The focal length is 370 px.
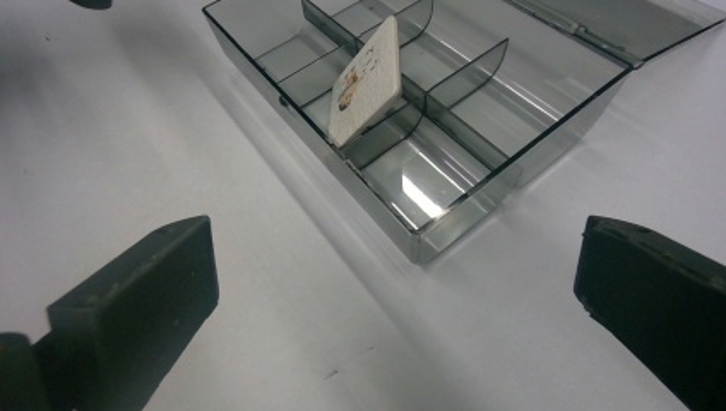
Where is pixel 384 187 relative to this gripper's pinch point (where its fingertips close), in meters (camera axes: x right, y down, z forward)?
(0.003, -0.015, 0.080)

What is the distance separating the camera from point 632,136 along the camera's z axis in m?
0.192

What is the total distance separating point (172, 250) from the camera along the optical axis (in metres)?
0.073

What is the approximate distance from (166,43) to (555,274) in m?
0.292

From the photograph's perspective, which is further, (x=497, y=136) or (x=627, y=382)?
(x=497, y=136)

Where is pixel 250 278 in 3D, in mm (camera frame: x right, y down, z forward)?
(-53, 35, 177)

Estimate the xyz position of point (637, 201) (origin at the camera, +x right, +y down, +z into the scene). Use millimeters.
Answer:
(130, -2, 175)

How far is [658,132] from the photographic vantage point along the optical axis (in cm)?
19.1

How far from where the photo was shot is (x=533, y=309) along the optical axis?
0.515 ft

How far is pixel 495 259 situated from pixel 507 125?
0.256ft

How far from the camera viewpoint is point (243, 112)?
229mm

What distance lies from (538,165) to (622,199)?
45 millimetres

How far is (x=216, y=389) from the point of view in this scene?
15.5 centimetres

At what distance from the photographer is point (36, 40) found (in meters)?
0.288

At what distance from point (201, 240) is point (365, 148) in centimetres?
13.3

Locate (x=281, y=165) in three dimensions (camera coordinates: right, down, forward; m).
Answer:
(-0.045, -0.022, 0.207)

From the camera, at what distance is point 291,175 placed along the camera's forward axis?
203 mm

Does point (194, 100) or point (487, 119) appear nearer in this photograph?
point (487, 119)

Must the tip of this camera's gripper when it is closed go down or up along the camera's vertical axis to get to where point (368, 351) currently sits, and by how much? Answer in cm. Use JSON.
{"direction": "down", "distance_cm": 5.5}

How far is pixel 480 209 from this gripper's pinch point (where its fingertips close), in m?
0.068

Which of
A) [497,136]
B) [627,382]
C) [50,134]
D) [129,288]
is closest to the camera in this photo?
[129,288]

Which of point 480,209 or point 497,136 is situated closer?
point 480,209

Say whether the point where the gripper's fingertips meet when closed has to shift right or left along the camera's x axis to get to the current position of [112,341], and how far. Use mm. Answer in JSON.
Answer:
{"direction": "left", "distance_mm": 47}

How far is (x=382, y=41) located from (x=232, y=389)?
0.173m

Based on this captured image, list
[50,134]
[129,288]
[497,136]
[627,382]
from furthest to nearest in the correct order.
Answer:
1. [50,134]
2. [497,136]
3. [627,382]
4. [129,288]

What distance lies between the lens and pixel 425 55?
0.771ft

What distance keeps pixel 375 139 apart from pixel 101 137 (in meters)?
0.173
